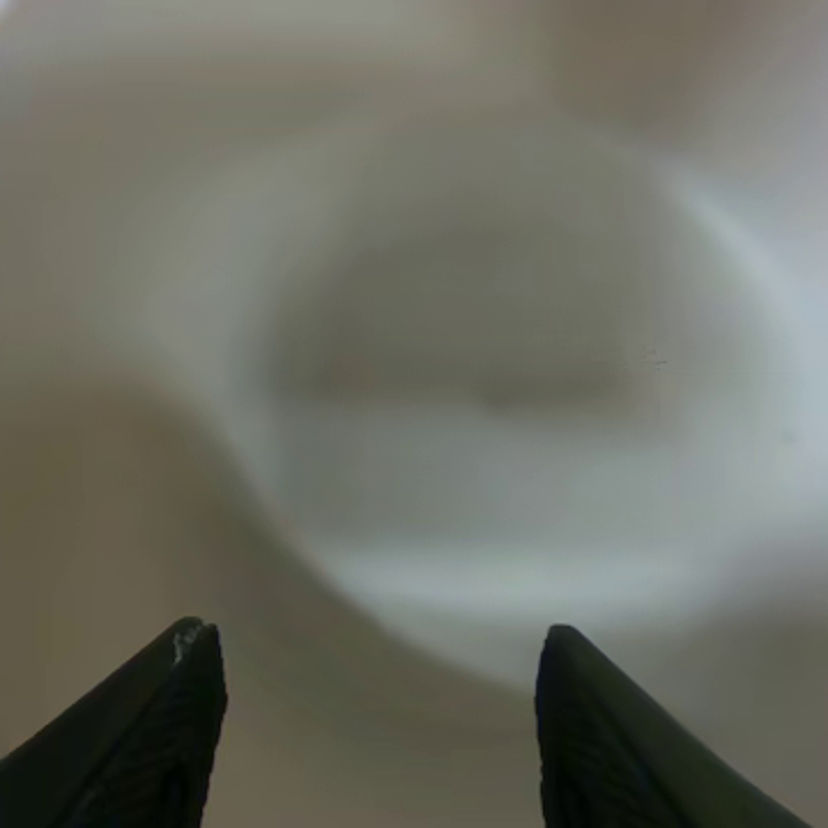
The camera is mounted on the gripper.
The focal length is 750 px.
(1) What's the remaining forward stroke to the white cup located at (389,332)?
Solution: 55 millimetres
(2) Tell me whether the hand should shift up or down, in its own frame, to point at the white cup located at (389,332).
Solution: up
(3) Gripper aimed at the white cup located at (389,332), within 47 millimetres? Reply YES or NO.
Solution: YES
